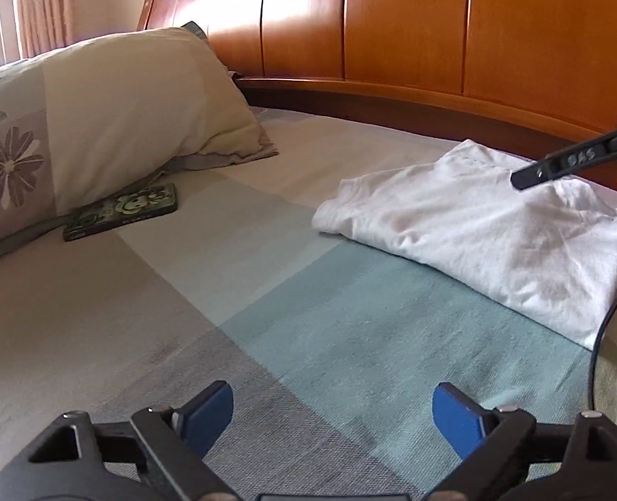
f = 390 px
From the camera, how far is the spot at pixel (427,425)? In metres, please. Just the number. 0.196
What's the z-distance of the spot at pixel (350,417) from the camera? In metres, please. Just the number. 0.208
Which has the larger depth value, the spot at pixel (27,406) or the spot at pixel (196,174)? spot at pixel (196,174)
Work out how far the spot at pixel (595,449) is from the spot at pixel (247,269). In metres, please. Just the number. 0.302
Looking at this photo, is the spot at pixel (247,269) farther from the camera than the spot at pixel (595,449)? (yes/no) yes
